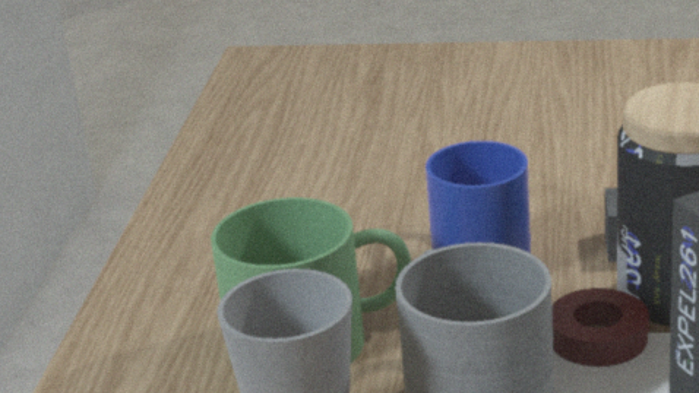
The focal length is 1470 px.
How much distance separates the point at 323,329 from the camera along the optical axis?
0.802m

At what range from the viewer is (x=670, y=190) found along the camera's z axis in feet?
2.969

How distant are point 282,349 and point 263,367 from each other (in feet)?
0.059

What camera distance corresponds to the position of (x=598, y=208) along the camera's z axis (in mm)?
1107

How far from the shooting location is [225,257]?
3.008 ft

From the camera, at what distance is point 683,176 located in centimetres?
89.7

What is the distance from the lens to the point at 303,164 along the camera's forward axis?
3.989ft

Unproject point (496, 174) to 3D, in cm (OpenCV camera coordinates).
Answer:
(10.4, -1.6, 103.9)

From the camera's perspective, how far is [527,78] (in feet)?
4.362

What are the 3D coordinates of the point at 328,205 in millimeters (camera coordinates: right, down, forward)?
(-14, 6, 966)

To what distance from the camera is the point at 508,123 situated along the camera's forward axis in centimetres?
125.0
